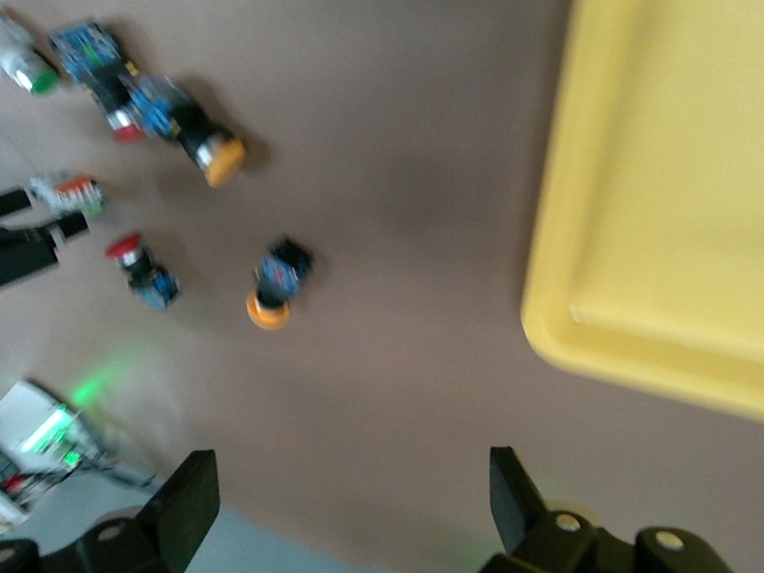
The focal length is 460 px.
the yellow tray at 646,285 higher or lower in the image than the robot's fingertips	higher
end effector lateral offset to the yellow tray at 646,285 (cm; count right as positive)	+17.9
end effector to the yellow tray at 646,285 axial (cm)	13.5
